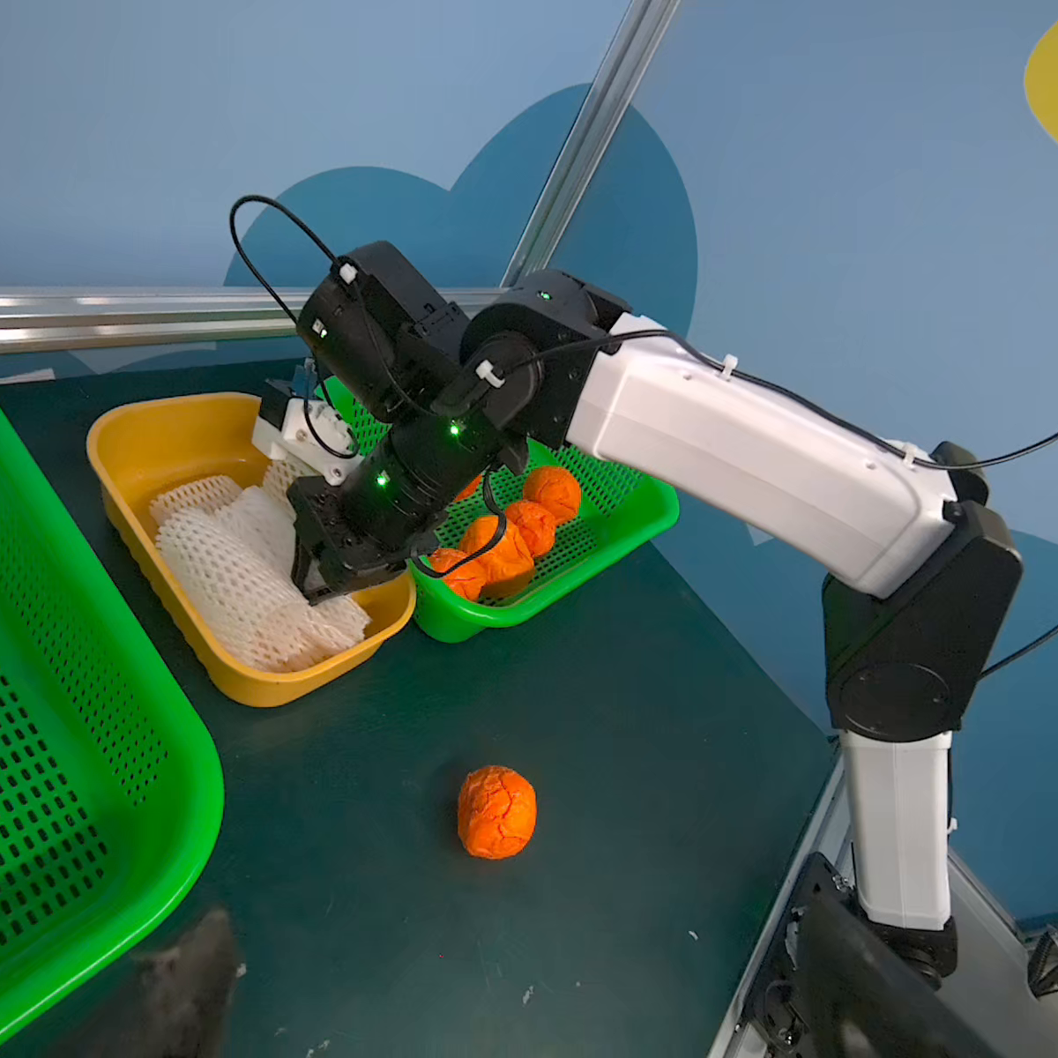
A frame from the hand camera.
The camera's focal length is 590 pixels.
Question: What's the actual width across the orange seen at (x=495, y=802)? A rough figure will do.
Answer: Something like 6 cm.

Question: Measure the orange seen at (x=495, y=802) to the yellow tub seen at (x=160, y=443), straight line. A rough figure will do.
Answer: That's roughly 36 cm.

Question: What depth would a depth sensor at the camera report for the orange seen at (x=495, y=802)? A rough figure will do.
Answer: Around 42 cm.

